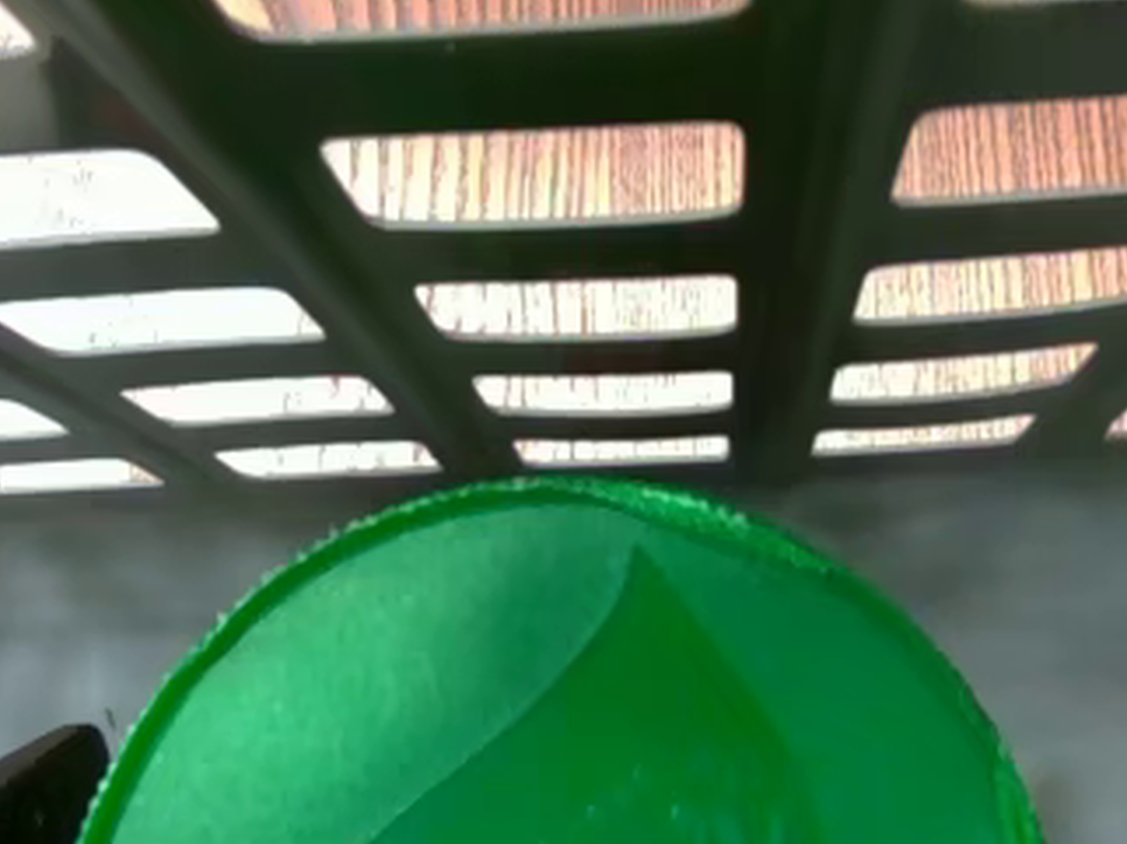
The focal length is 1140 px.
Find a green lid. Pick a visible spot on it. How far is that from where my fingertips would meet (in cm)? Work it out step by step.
Where the fingertips would meet: at (668, 790), depth ≈ 9.5 cm
Green lid: at (565, 768), depth ≈ 7.5 cm
Forward = object depth - fingertip depth = 7.5 - 9.5 = -2.0 cm
Right of the fingertips ≈ -0.7 cm
Down from the fingertips ≈ -0.9 cm
Straight-line distance = sqrt(forward^2 + right^2 + down^2) = sqrt((-2.0)^2 + (-0.7)^2 + (-0.9)^2) = 2.3 cm
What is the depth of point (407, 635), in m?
0.077
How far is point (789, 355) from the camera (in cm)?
10.8
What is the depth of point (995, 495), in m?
0.157
